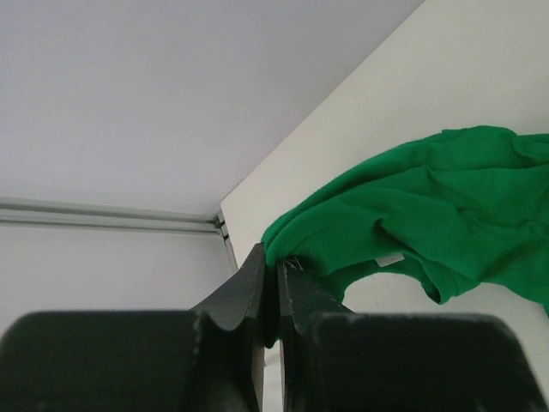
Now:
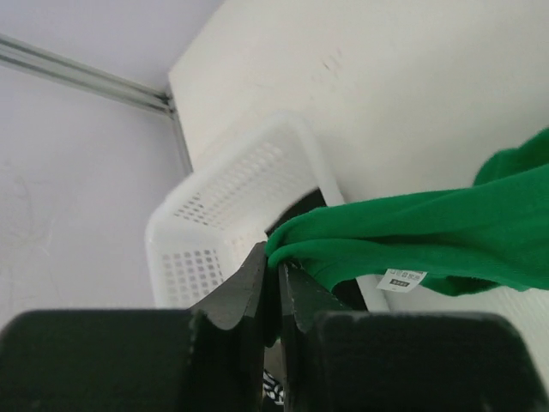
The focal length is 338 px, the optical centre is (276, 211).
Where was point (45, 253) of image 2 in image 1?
out of view
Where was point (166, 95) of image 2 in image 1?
[220, 220]
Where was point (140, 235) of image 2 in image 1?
hidden
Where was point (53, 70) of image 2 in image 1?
[121, 223]
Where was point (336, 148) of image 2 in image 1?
hidden
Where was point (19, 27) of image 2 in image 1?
[95, 196]
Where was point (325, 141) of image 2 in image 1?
hidden
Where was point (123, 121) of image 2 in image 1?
[182, 256]
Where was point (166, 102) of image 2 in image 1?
[219, 227]
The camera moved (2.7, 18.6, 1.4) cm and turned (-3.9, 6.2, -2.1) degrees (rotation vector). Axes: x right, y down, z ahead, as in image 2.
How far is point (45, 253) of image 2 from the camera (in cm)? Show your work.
Same point in image 1: out of view, so can't triangulate
Estimated depth ≈ 39.7 cm
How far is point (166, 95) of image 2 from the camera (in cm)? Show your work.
Same point in image 1: (220, 220)
Lens distortion: small
With the camera's turn undone = (220, 220) rotated by (3.9, -6.2, 2.1) degrees = (182, 194)
Parallax in y = 194 − 95 = 99 px
Pixels from centre = 194 − 211 = -17 px
Depth = (focal length × move down − pixels from centre × move ahead) ÷ parallax = (338 × 18.6 − (-17) × 1.4) ÷ 99 = (6286.8 − (-23.8)) ÷ 99 = 6310.6 ÷ 99 = 63.7 cm
